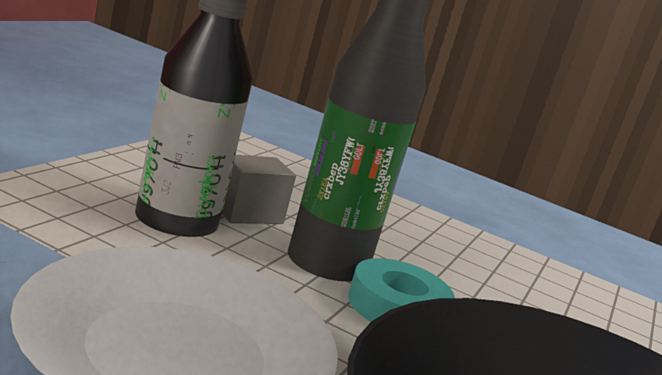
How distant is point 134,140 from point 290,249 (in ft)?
0.72

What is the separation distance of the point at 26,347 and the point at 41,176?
0.799 ft

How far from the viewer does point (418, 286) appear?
51.5 centimetres

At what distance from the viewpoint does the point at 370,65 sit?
1.566 feet

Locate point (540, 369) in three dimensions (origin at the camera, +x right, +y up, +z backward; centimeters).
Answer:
(12.2, -10.6, -44.5)

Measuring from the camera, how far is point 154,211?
51.9 centimetres

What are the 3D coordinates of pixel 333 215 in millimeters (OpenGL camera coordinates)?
(2, -18, -506)

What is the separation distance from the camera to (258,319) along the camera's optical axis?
0.43m

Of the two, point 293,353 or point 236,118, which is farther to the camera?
point 236,118

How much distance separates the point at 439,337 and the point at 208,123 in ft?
0.66

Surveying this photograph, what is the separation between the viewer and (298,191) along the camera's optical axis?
2.185ft

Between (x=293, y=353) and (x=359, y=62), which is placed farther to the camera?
(x=359, y=62)

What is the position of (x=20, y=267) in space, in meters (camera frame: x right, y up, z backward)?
(-0.175, -0.045, -0.433)

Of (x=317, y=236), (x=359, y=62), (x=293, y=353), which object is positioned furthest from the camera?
(x=317, y=236)

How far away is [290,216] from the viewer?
606mm

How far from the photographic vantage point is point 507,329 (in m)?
0.45

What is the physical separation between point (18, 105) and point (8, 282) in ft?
1.03

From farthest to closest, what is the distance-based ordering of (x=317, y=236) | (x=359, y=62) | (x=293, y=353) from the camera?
(x=317, y=236)
(x=359, y=62)
(x=293, y=353)

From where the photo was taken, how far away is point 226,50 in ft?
1.61

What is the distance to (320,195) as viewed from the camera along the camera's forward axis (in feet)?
1.67

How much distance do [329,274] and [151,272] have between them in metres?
0.13

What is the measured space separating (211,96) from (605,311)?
0.34 m
